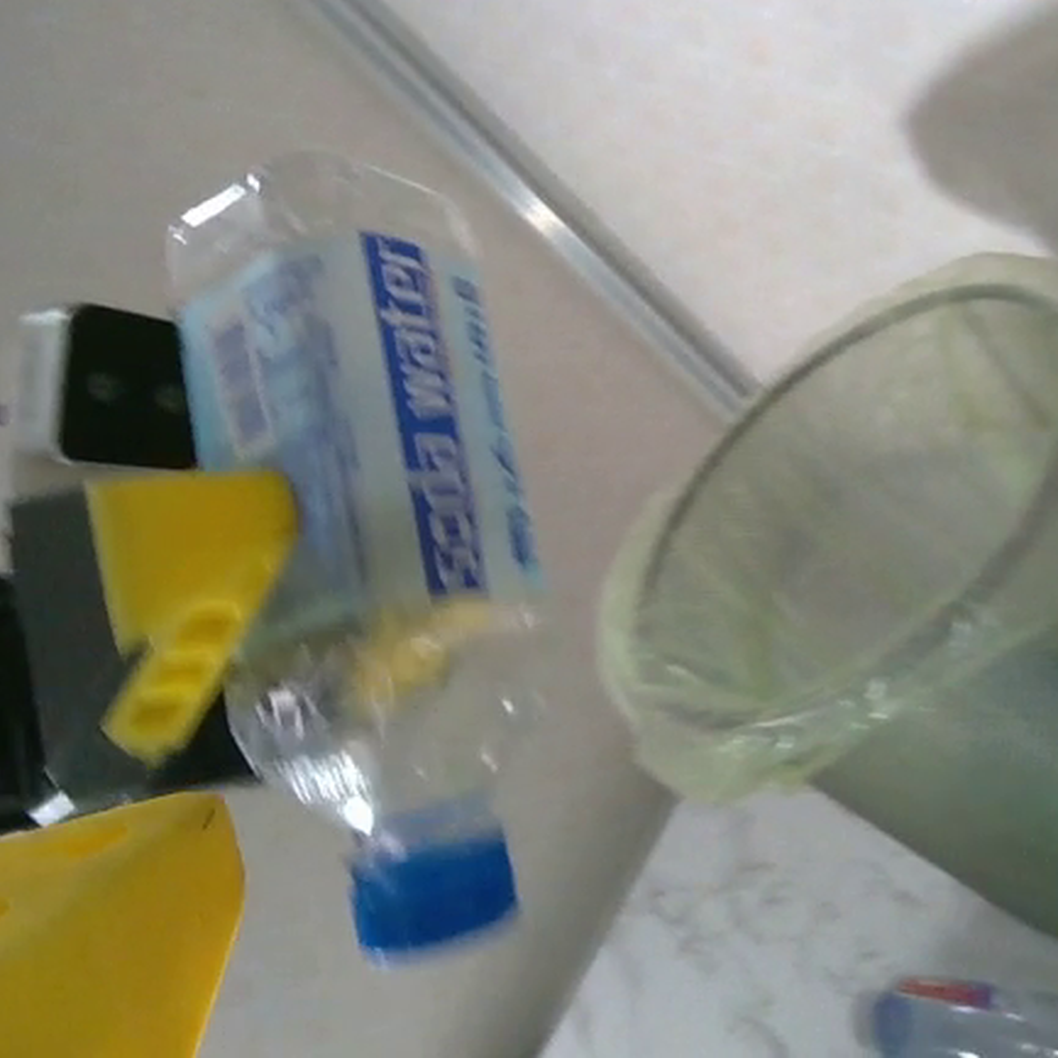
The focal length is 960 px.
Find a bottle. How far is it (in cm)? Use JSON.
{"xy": [924, 1015], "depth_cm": 51.2}
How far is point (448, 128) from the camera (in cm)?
84.8
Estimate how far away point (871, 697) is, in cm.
36.2
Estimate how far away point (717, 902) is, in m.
0.74
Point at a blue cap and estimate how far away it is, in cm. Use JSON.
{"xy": [419, 900], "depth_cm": 19.0}
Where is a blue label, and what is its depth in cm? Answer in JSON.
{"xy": [397, 265], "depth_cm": 19.3}
